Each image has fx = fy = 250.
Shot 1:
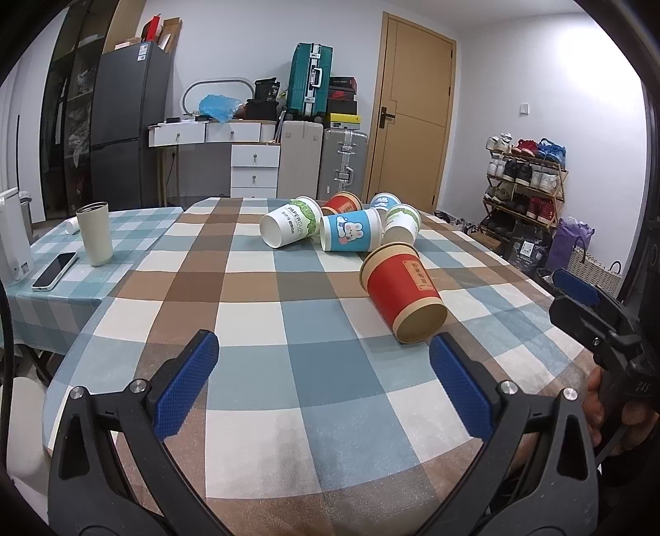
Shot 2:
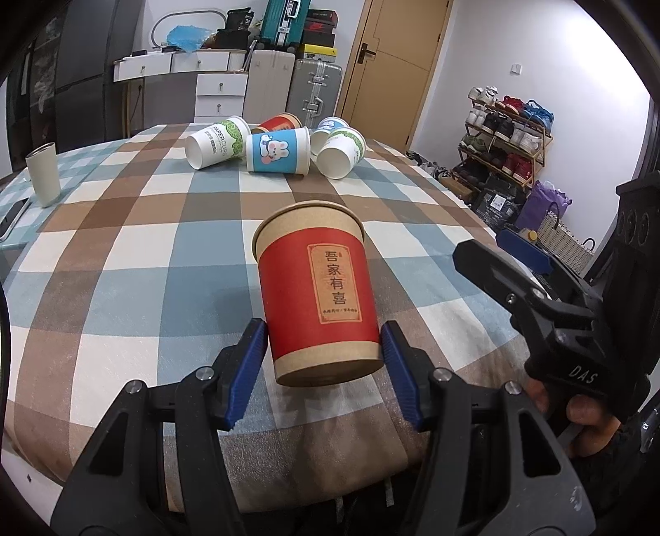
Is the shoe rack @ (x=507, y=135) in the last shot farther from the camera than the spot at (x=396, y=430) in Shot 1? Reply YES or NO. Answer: YES
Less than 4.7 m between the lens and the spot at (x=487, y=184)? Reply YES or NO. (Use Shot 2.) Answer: YES
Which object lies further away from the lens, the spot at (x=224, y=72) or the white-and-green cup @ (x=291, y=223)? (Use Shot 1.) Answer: spot at (x=224, y=72)
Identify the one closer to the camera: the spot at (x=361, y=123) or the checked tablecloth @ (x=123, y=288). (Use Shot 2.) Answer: checked tablecloth @ (x=123, y=288)
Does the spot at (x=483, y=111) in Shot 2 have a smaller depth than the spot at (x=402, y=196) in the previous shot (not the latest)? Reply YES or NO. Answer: YES
